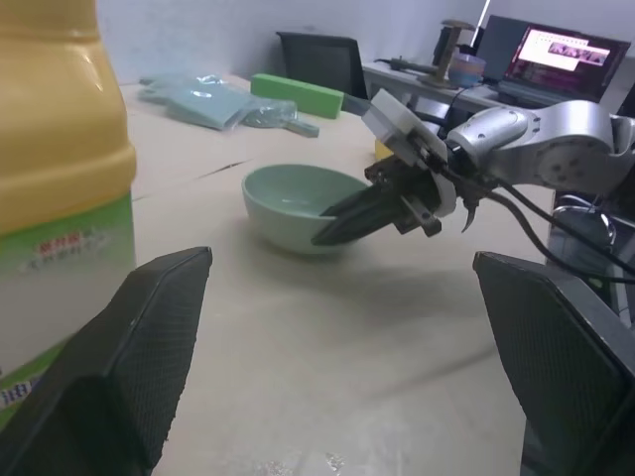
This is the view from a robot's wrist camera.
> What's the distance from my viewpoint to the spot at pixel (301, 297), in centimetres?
Close to 30.8 cm.
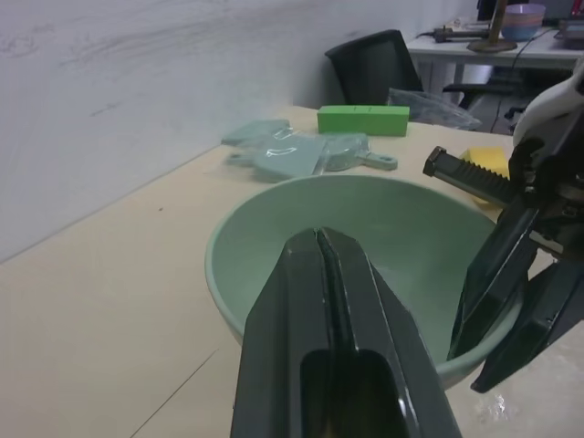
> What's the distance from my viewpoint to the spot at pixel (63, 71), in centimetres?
Close to 49.1 cm.
